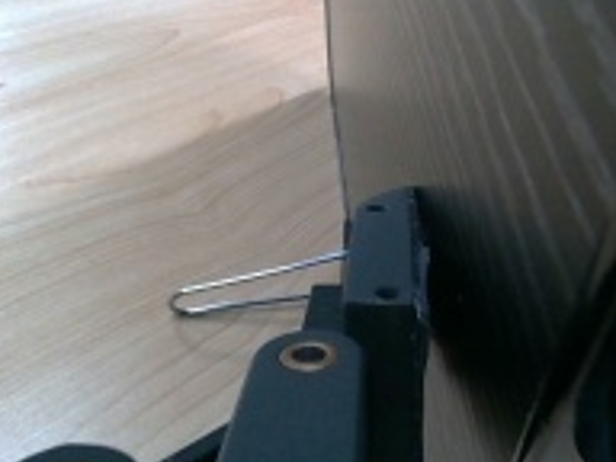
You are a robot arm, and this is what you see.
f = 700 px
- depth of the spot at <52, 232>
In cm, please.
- approx. 28.3 centimetres
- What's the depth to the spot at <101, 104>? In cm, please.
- approx. 33.7 centimetres
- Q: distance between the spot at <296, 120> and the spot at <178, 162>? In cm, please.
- approx. 7.1 centimetres
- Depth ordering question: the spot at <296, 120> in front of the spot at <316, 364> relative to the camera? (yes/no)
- no
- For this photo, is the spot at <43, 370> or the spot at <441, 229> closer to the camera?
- the spot at <441, 229>
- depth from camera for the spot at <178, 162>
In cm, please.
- approx. 32.4 centimetres
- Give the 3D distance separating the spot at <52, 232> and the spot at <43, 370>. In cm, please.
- approx. 6.0 centimetres
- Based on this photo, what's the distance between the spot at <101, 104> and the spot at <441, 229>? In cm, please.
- approx. 26.7 centimetres
